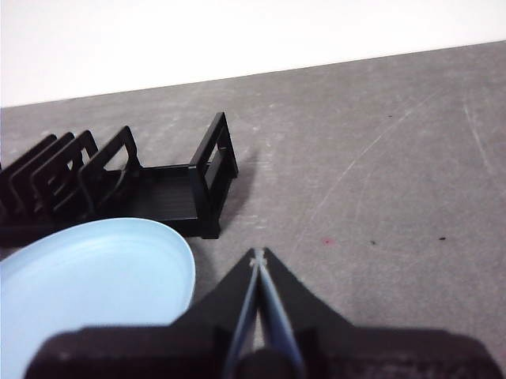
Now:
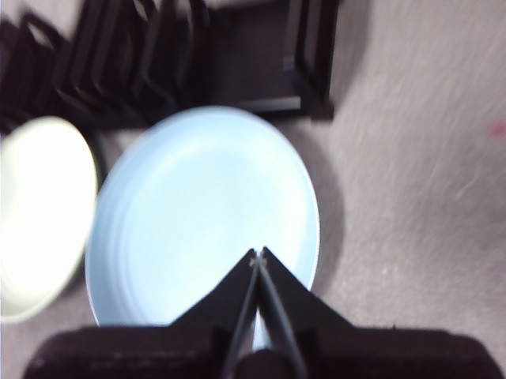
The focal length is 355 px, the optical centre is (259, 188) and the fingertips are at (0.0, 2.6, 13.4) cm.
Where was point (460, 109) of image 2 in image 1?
[304, 231]
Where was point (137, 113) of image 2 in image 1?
[52, 223]
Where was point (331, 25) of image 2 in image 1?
[225, 187]
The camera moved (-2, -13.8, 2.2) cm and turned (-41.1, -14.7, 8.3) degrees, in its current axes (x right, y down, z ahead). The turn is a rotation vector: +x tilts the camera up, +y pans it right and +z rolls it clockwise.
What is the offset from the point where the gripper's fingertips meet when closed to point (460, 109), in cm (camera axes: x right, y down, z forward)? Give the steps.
In image 1: (304, 231)
Lens distortion: small
With the camera's turn undone = (304, 231) rotated by (41.1, 14.7, -8.3) degrees = (412, -81)
Parallax in y = -81 - 109 = -190 px
Pixels from centre = -81 - 188 = -269 px
Depth = (focal length × move down - pixels from centre × move ahead) / parallax = (355 × (-13.8) - (-269) × 2.2) / (-190) = (-4899 - (-591.8)) / (-190) = -4307.2 / (-190) = 22.7 cm
Right of the camera ≈ 12.7 cm
Down from the camera ≈ -5.0 cm
Offset = (right, down, depth) - fingertips = (12.7, -5.0, 22.7) - (0.0, 2.6, 13.4) = (12.7, -7.6, 9.3) cm
Between the fingers? no
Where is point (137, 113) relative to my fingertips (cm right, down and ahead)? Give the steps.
In image 1: (52, 223)
Lens distortion: small
With the camera's turn undone = (52, 223) rotated by (41.1, 14.7, -8.3) degrees = (126, -24)
Parallax in y = -24 - 113 = -137 px
Pixels from centre = -24 - 188 = -212 px
Depth = (focal length × move down - pixels from centre × move ahead) / parallax = (355 × (-13.8) - (-212) × 2.2) / (-137) = (-4899 - (-466.4)) / (-137) = -4432.6 / (-137) = 32.4 cm
Right of the camera = (x - centre x) × depth / focal length = (137 - 259) × 32.4 / 355 = -11.1 cm
Down from the camera = (y - centre y) × depth / focal length = (113 - 188) × 32.4 / 355 = -6.8 cm
Offset = (right, down, depth) - fingertips = (-11.1, -6.8, 32.4) - (0.0, 2.6, 13.4) = (-11.1, -9.4, 19.0) cm
Between the fingers? no
